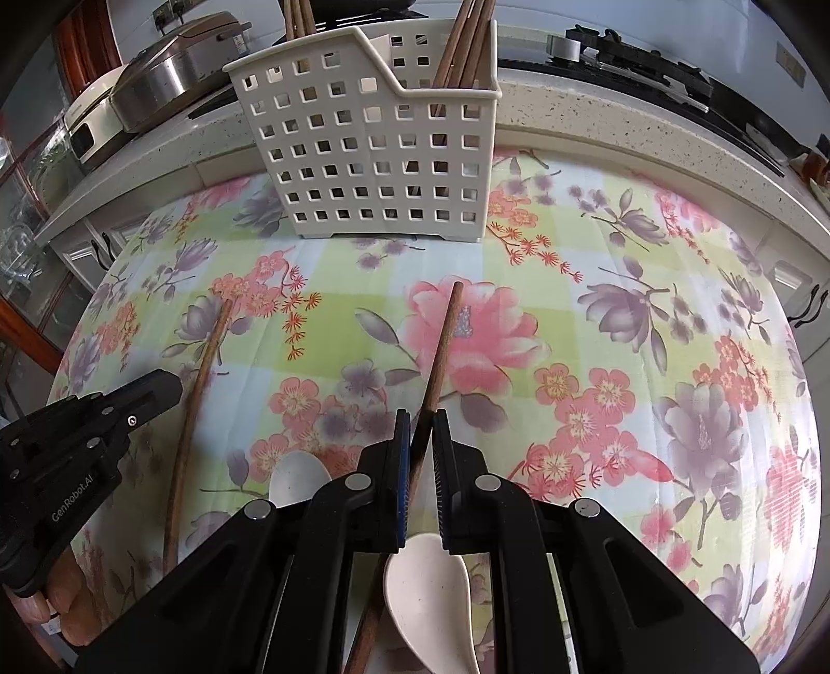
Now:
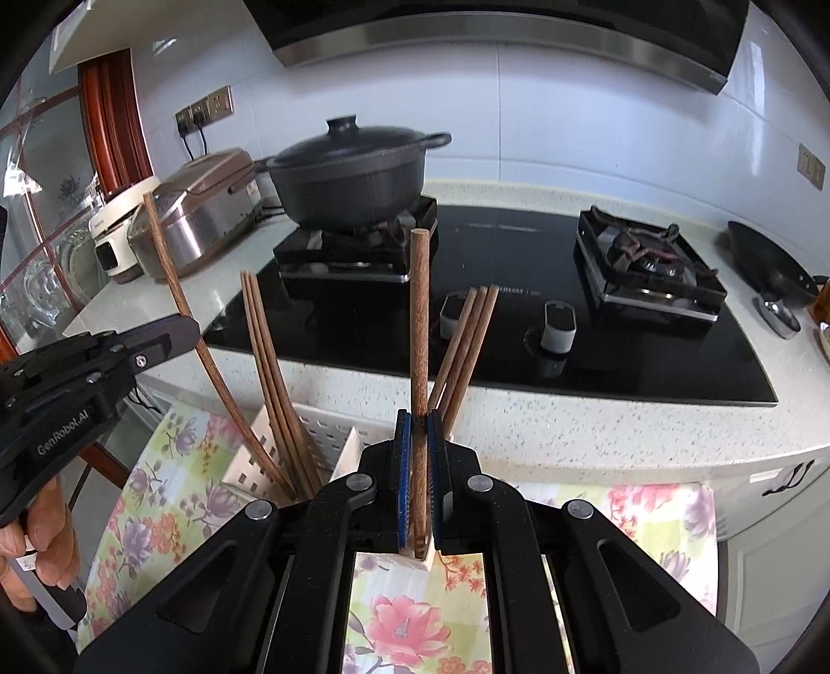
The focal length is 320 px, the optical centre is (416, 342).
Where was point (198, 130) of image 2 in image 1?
[178, 18]
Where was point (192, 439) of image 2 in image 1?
[168, 224]
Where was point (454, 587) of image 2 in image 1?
[522, 261]
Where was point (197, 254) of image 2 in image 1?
[180, 91]
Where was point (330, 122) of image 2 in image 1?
out of view
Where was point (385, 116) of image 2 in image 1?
out of view
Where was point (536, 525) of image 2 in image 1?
on the gripper
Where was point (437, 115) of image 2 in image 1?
out of view
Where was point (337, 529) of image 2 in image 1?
on the gripper
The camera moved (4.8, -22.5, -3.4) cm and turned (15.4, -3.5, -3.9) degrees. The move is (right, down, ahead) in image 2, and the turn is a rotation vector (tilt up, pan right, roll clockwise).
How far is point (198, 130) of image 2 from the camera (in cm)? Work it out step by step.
Same point in image 1: (178, 18)
Lens distortion: too large to triangulate
Depth by eye ≈ 62.8 cm
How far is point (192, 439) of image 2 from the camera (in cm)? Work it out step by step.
Same point in image 1: (168, 224)
Lens distortion: too large to triangulate
Depth by eye ≈ 37.2 cm
